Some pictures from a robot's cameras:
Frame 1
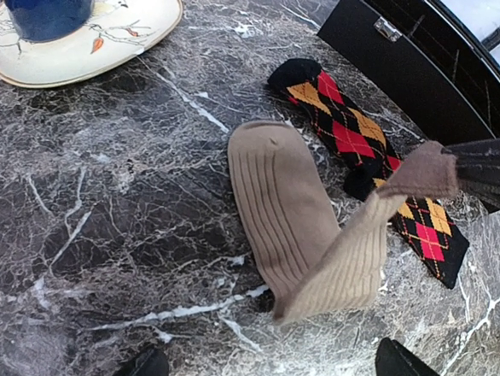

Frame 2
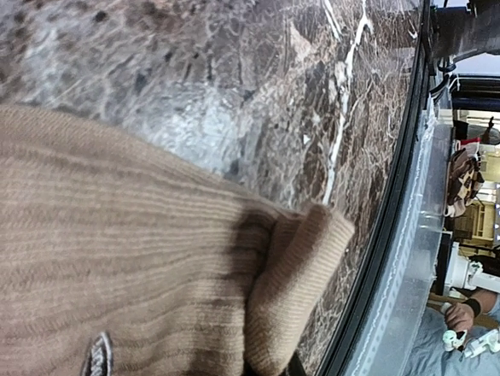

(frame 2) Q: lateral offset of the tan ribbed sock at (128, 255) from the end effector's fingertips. left by 1.2 inches
